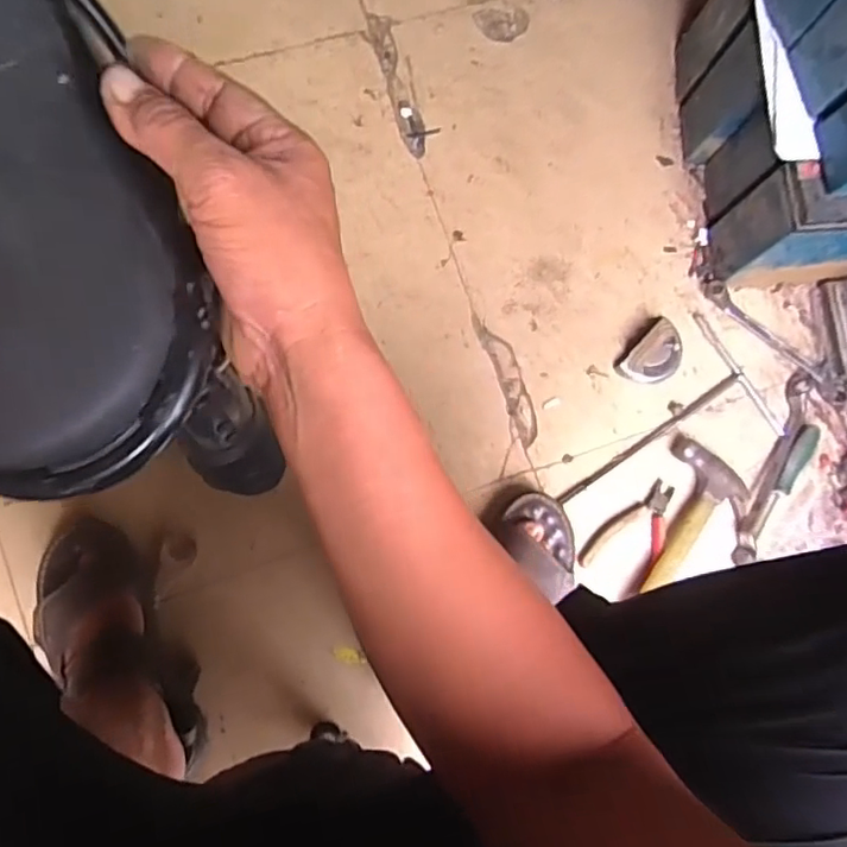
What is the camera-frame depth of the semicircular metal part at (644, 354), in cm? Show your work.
Opposite edges: (670, 320), (626, 380)
Actual span across the line of sight ≈ 9.3 cm
Span in pixels = √((670 − 626)² + (380 − 320)²) = 74 px
Focal length ≈ 680 px
Distance = focal length × actual span ÷ span in pixels = 680 × 9.3 ÷ 74 = 85.5 cm
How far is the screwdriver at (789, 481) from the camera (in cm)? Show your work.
Opposite edges: (816, 425), (760, 531)
Actual span across the line of sight ≈ 15.0 cm
Span in pixels = √((816 − 760)² + (531 − 425)²) = 120 px
Distance = focal length × actual span ÷ span in pixels = 680 × 15.0 ÷ 120 = 85.0 cm
